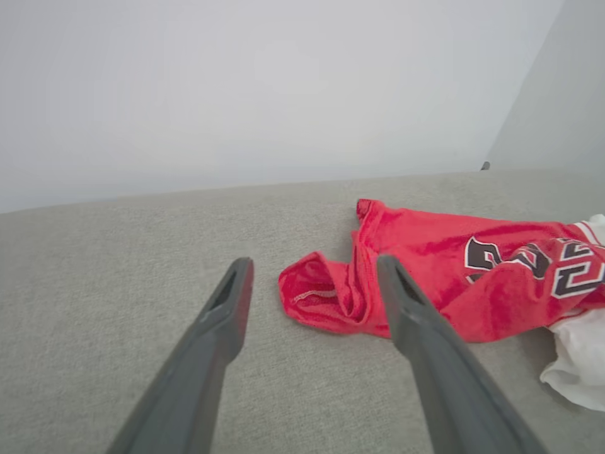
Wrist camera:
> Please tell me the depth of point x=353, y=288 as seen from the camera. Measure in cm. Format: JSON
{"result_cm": 23.2}
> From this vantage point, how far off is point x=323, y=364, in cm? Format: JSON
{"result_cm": 23.3}
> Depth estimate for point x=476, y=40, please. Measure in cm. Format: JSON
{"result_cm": 53.6}
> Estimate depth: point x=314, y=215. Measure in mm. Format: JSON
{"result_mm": 361}
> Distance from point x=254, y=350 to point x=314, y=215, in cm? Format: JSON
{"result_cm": 17.1}
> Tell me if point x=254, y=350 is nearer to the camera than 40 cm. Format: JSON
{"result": true}
